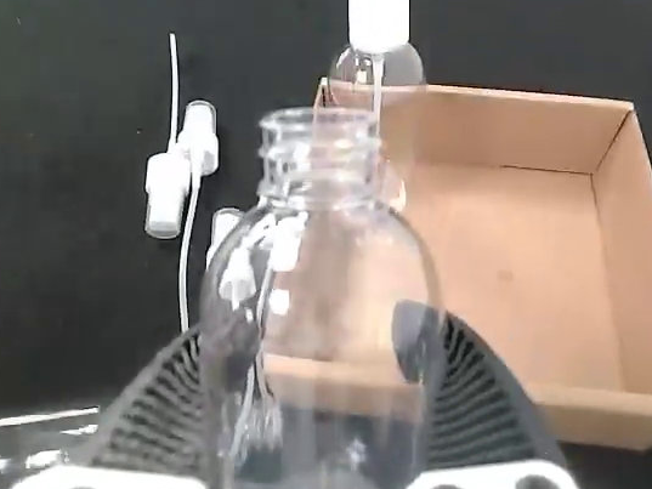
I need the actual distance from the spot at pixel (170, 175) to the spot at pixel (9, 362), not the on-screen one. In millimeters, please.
116 mm
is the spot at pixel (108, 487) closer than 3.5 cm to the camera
No
